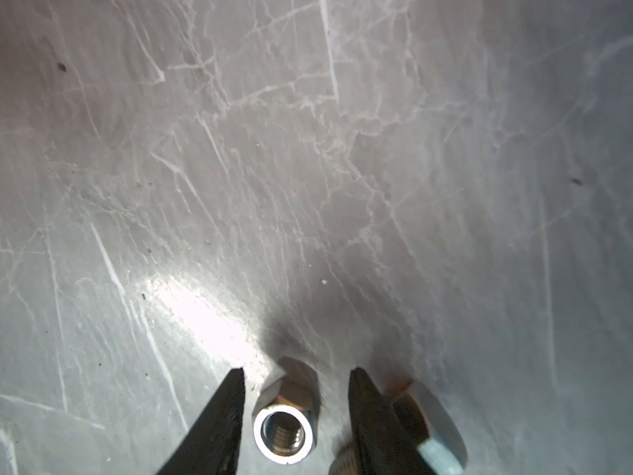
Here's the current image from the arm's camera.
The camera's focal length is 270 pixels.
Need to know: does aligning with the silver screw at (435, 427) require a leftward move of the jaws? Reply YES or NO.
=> NO
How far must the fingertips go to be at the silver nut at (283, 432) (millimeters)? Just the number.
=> 25
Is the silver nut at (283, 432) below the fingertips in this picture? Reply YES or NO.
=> YES
